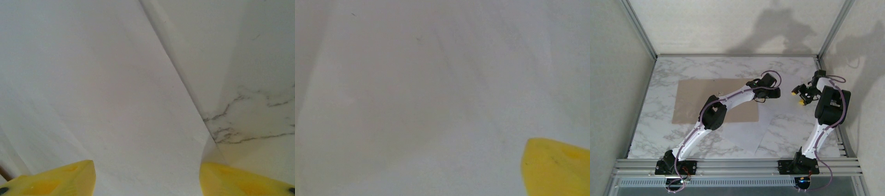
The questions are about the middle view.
The straight-line distance between the gripper tips and the files located at column 462, row 27 is 2.2 inches.
